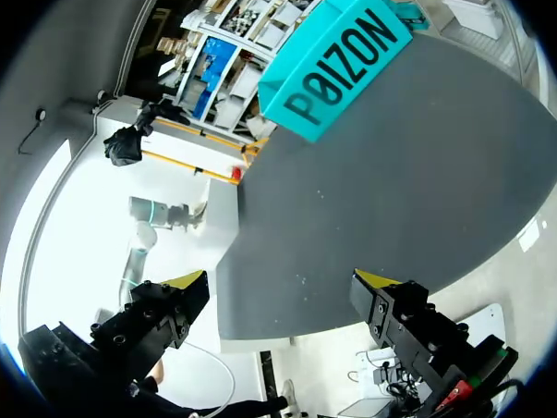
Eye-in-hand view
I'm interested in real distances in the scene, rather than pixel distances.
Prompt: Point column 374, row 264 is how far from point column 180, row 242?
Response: 179.9 centimetres

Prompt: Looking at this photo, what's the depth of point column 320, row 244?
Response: 37.2 centimetres

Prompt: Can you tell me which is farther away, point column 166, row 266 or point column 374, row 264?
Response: point column 166, row 266

